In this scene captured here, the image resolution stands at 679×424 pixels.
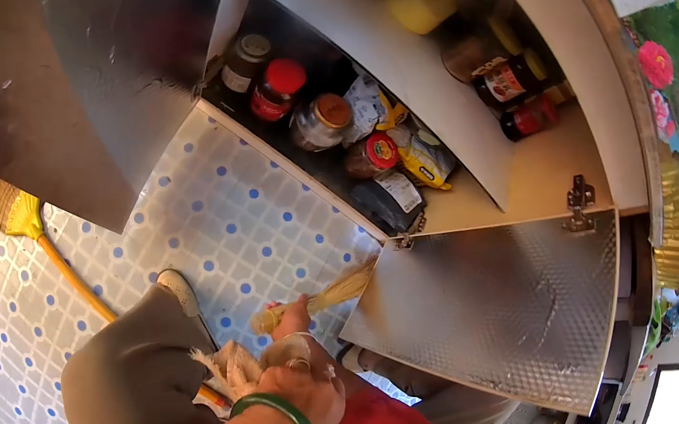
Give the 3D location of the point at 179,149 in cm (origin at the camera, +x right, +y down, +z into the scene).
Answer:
(-37.2, -15.0, 60.1)

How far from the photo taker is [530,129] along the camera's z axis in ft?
1.73

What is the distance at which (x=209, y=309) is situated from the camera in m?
0.59

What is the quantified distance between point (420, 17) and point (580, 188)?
0.42 meters

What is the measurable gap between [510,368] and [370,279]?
45.8 centimetres

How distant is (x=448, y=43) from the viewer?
1.705 feet

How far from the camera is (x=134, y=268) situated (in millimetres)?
519

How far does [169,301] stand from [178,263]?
0.524 ft

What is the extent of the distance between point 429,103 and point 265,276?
51.7 centimetres

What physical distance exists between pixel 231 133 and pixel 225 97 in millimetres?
100

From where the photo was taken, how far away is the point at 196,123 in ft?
2.04

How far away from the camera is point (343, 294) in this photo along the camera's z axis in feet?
2.19

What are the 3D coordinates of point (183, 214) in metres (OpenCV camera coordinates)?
(-0.348, 0.002, 0.589)

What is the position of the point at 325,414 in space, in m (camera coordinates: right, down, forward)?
(-0.008, 0.155, 0.185)

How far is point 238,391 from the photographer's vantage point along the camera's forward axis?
0.661 feet

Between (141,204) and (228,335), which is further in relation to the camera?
(228,335)

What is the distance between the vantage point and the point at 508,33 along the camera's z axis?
1.353ft

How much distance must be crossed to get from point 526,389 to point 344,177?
1.985 feet

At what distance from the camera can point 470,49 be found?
47.2cm
